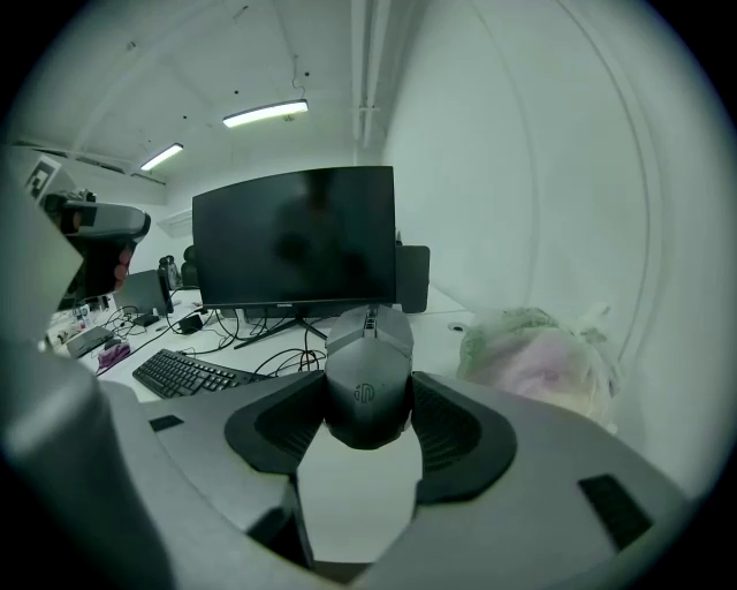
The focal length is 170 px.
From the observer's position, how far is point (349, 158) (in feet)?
8.697

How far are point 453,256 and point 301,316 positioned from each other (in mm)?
748

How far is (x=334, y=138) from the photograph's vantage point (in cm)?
248.3

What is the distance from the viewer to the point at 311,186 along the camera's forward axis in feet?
1.264

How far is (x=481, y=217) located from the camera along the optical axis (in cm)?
57.0

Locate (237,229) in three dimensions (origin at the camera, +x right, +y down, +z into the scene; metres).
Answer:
(-0.359, -0.172, 0.396)

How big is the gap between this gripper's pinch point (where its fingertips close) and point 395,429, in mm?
40

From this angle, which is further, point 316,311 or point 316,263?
point 316,311

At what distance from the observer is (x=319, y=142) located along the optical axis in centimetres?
249.1

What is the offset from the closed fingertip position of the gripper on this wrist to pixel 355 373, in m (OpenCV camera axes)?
(-0.001, -0.008, -0.015)

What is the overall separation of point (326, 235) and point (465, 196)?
64.2 cm

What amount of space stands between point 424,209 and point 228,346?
1.316 m

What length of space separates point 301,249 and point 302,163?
10.871ft

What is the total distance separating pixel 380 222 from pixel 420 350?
0.346m

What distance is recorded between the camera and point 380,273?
455 mm

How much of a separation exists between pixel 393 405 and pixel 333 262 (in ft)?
1.293

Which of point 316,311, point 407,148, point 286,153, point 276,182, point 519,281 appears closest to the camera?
point 276,182

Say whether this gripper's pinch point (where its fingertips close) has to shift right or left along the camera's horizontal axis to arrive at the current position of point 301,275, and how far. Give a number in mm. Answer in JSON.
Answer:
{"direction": "left", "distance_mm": 172}

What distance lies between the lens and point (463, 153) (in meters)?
0.596

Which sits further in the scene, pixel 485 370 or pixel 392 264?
pixel 392 264

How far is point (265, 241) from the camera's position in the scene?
0.411 meters

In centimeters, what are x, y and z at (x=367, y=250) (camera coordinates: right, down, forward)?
(-0.3, -10.8, 43.8)

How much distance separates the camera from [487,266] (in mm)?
571

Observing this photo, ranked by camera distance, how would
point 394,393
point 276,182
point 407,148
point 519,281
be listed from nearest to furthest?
point 394,393, point 276,182, point 519,281, point 407,148

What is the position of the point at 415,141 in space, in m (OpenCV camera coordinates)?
(0.376, -1.240, 1.135)

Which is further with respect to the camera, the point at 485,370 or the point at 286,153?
the point at 286,153

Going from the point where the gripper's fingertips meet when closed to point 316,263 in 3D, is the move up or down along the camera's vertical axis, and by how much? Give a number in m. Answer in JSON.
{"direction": "up", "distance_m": 0.129}
